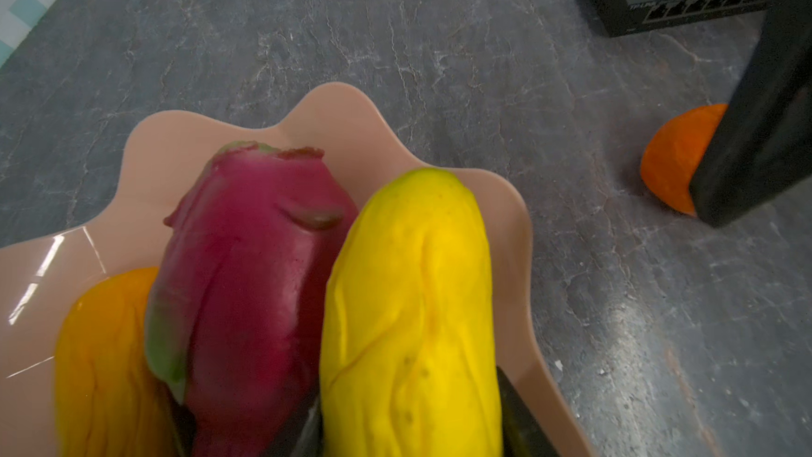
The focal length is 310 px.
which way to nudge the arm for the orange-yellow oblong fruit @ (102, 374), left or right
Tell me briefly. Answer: Left.
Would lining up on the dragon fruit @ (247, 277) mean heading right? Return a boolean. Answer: False
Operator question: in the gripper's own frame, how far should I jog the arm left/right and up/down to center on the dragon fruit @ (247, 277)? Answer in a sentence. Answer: Move the gripper 52 mm to the left and 23 mm up.
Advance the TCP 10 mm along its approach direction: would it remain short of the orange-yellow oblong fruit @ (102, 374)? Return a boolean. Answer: True
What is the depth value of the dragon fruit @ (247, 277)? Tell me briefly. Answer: About 102 mm.
